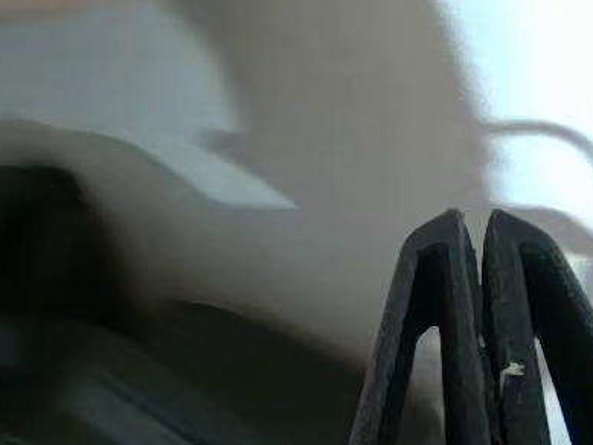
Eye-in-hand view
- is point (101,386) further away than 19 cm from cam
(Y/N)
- Y
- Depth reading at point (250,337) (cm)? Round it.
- About 60 cm
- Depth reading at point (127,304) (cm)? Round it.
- About 64 cm
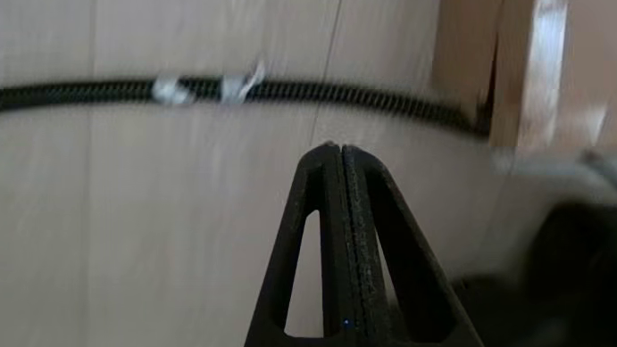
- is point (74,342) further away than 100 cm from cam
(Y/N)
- N
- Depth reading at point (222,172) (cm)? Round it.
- About 56 cm
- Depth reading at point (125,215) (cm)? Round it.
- About 57 cm
